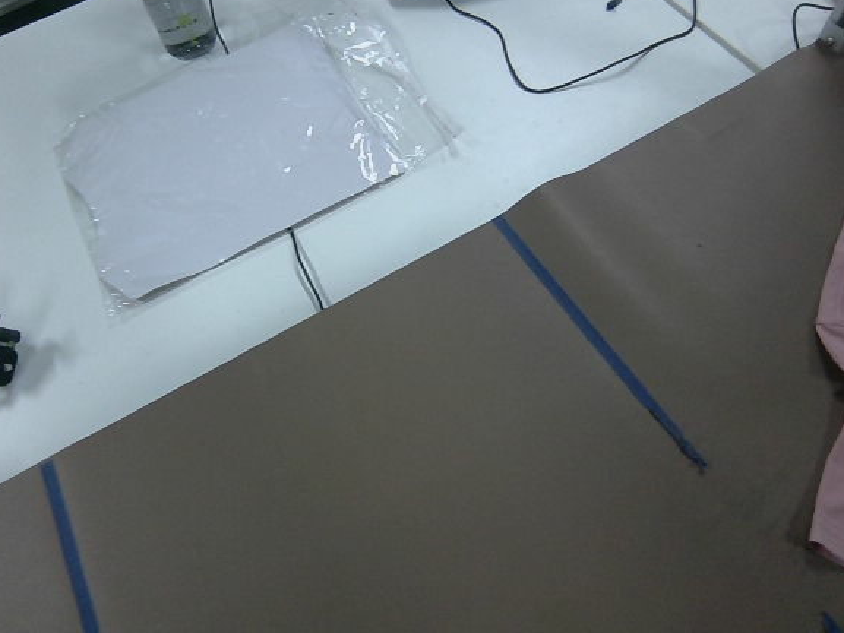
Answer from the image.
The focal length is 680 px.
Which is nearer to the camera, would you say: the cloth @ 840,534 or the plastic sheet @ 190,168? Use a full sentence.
Comparing how far the cloth @ 840,534 and the plastic sheet @ 190,168 are from the camera, the nearer is the cloth.
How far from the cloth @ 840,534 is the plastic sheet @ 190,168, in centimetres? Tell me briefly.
Straight-line distance, the plastic sheet @ 190,168 to the cloth @ 840,534: 68.4cm.
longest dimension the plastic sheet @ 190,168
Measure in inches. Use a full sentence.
The maximum extent of the plastic sheet @ 190,168 is roughly 16.0in.
